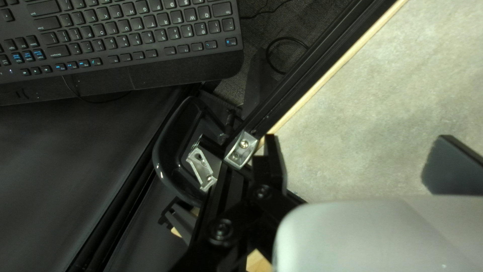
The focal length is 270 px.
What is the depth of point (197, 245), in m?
0.094
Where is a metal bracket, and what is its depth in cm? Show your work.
Location: (242, 147)
Endpoints: (230, 164), (251, 135)
Span in the image = √((251 − 230)² + (164 − 135)²) = 36 px
Real span ≈ 3.5 cm
Distance = focal length × real span / span in the image = 270 × 3.5 / 36 = 26.2 cm
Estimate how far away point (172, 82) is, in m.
0.423
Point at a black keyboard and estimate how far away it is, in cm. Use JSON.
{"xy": [66, 37], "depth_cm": 38.7}
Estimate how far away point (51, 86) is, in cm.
44.6
